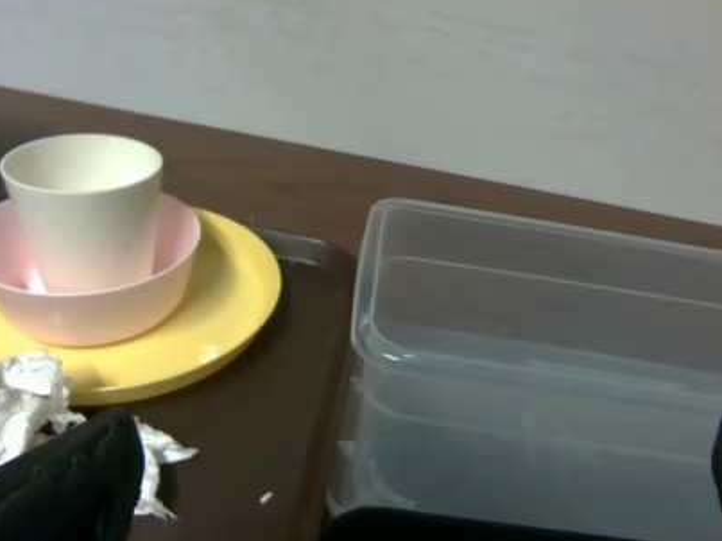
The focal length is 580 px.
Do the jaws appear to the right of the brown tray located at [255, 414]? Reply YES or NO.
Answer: YES
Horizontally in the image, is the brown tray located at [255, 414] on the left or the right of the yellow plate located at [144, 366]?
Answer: Right
